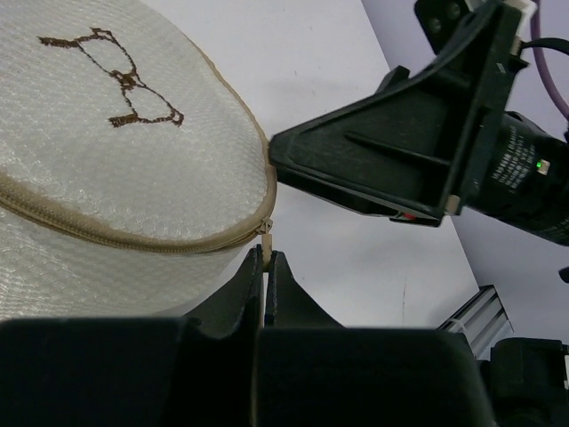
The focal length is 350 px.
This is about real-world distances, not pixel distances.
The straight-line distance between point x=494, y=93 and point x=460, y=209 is 5.4 cm.
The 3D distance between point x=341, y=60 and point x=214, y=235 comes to 52.0 cm.
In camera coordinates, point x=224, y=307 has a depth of 8.6 cm.
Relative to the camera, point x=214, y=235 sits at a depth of 14.8 cm.
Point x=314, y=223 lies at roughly 40.8 cm from the camera.
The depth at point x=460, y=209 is 16.0 cm.
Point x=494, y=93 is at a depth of 15.6 cm.
